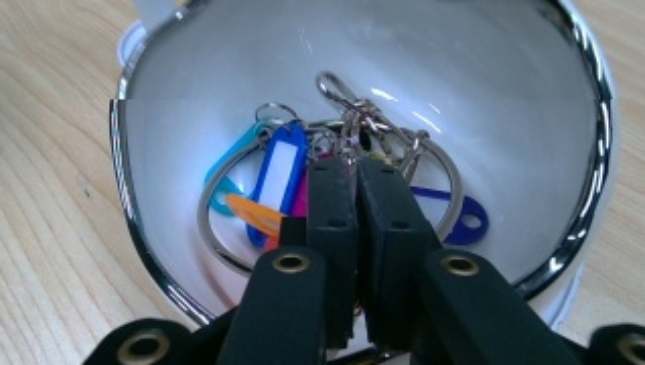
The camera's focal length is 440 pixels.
What's the range from the camera to point column 106, row 19?
about 27.6 centimetres
From this vantage point, how far off is point column 560, row 90?
about 10.9 centimetres
Is point column 477, row 181 or point column 631, row 82 the nearer one?
point column 477, row 181
Am I right that point column 307, row 104 is closer to the camera than point column 384, row 199, or not? Answer yes or no.
no
Give the 3D distance separating point column 307, row 104 and point column 631, row 82.
about 17.6 centimetres
Quick check: how far is point column 161, row 191 from point column 106, row 19?
about 19.4 centimetres
Distance between point column 384, row 199 and point column 560, row 90 please
about 5.7 centimetres
i need the depth for point column 161, row 191
about 13.9 centimetres
